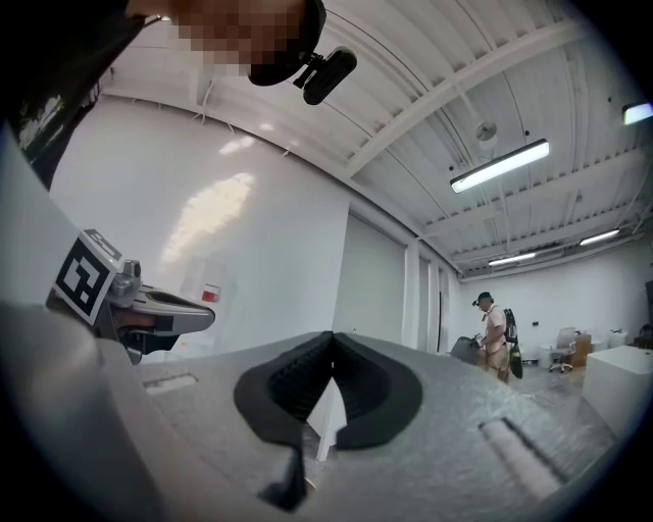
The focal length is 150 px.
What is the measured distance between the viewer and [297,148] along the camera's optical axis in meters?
1.567

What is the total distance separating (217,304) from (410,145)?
2381 millimetres

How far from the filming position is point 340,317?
5.799ft

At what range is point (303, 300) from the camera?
4.625 feet

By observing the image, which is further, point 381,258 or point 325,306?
point 381,258

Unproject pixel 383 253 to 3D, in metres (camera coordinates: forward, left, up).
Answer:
(2.553, -0.866, 0.041)

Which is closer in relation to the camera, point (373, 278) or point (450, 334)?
point (373, 278)

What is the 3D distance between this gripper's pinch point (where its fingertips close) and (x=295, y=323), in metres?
1.373

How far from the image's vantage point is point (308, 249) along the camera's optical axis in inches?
61.72

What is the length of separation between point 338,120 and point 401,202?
1.610 meters

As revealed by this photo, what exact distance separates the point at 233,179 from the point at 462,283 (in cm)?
609.3

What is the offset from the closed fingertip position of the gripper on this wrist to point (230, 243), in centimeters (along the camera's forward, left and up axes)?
(104.5, 84.9, 15.9)

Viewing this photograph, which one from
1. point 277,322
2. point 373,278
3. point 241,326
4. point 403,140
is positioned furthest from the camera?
point 373,278

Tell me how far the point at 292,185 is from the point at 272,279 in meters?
1.068

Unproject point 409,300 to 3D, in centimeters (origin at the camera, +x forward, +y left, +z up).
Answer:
(262.6, -143.1, -82.6)

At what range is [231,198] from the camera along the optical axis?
48.04 inches

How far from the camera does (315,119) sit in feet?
4.482

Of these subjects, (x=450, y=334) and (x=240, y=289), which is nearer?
(x=240, y=289)

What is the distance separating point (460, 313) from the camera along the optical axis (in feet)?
12.363

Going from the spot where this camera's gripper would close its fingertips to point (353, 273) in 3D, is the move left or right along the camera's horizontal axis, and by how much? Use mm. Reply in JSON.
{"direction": "right", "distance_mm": 292}

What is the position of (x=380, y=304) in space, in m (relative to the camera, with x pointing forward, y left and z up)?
(2.245, -0.730, -0.745)

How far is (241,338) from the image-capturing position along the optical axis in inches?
40.51

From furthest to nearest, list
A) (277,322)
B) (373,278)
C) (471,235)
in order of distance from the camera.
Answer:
(471,235) → (373,278) → (277,322)

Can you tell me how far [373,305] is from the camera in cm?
215.8

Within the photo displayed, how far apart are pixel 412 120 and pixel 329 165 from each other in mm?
1065

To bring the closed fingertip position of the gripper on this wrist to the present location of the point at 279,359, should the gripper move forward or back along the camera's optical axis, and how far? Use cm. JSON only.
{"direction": "back", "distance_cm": 4.1}

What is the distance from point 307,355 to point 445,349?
4656 millimetres
